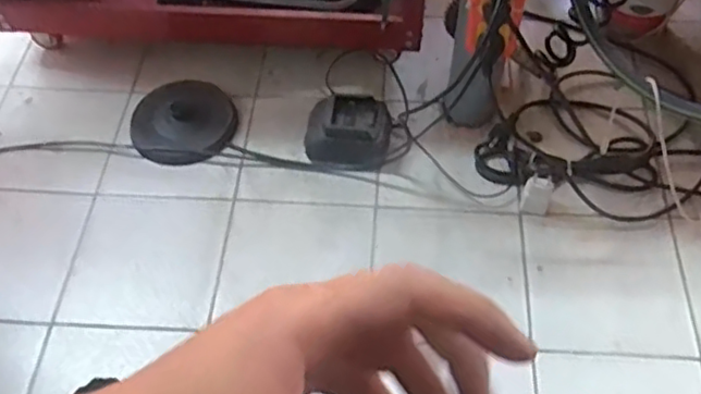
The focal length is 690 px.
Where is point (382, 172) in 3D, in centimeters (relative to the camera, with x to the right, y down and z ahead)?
(4.5, -3.4, 96.6)

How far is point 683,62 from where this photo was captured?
1011mm

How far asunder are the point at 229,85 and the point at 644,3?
0.627m

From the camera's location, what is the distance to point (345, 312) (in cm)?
21.2

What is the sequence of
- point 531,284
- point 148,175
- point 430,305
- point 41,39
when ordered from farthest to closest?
1. point 41,39
2. point 148,175
3. point 531,284
4. point 430,305

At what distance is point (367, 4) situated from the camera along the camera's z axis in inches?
40.46

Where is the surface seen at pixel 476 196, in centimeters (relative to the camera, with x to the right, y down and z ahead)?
(17.3, -0.1, 94.8)

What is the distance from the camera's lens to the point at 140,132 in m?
1.010

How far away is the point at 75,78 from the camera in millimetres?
1113

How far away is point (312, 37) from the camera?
106.6 cm

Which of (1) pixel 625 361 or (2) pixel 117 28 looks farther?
(2) pixel 117 28

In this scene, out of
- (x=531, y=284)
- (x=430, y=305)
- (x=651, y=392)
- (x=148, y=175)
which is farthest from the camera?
(x=148, y=175)

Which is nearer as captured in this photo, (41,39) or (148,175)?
(148,175)

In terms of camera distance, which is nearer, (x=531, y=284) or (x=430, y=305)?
(x=430, y=305)

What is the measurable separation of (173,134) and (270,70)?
0.598ft

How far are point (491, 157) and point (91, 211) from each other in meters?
0.568

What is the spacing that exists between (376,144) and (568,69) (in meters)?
0.325

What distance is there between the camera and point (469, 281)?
876 millimetres

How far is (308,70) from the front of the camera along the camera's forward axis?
41.78 inches

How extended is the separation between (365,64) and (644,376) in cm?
57.6

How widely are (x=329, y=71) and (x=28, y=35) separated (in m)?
0.479

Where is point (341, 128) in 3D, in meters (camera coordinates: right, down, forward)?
(-0.013, -0.094, 0.946)

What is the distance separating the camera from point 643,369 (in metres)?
0.804
